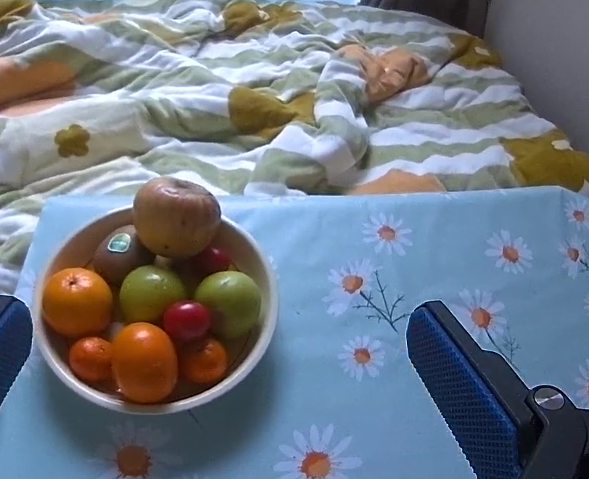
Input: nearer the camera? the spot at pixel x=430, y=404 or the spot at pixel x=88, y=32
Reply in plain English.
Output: The nearer one is the spot at pixel x=430, y=404.
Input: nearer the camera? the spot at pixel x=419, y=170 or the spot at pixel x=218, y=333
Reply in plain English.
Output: The nearer one is the spot at pixel x=218, y=333.
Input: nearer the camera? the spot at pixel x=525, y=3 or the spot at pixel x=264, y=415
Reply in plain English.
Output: The nearer one is the spot at pixel x=264, y=415.
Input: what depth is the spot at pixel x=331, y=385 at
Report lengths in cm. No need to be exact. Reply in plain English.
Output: 35 cm or so.
